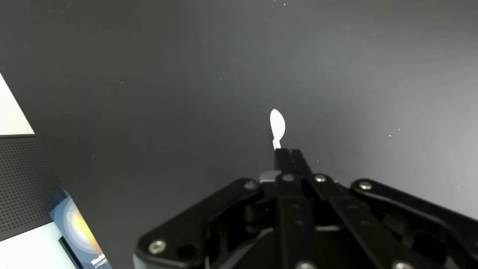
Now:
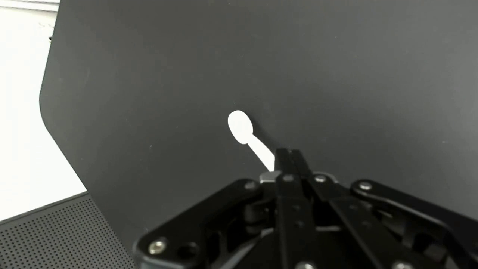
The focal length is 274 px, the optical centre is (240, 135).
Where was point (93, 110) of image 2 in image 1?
[66, 42]
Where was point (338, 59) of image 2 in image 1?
[287, 49]
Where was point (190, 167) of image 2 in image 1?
[159, 105]
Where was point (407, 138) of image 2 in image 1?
[315, 102]
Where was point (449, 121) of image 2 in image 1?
[336, 96]
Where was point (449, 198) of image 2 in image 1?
[328, 139]
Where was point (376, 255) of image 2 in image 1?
on the gripper
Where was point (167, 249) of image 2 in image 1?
on the gripper
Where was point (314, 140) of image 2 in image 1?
[262, 96]
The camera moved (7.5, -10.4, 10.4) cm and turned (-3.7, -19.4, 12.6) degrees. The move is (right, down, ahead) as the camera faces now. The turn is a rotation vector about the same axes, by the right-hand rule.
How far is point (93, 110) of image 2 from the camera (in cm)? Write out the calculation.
In image 1: (66, 42)
Lens distortion: small
With the camera's turn undone = (66, 42) rotated by (3.7, 19.4, -12.6) degrees = (159, 63)
Shift in x = 159 - 93 = 66 px
Pixels from centre = 159 - 240 = -81 px
Depth = (focal length * move right - pixels from centre * move ahead) / shift = (274 * 7.5 - (-81) * 10.4) / 66 = (2055 - (-842.4)) / 66 = 2897.4 / 66 = 43.9 cm
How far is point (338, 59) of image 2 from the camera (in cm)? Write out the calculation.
In image 1: (287, 49)
Lens distortion: small
With the camera's turn undone = (287, 49) rotated by (3.7, 19.4, -12.6) degrees = (368, -3)
Shift in y = -3 - 59 = -62 px
Pixels from centre = -3 - 135 = -138 px
Depth = (focal length * move down - pixels from centre * move ahead) / shift = (274 * (-10.4) - (-138) * 10.4) / (-62) = (-2849.6 - (-1435.2)) / (-62) = -1414.4 / (-62) = 22.8 cm
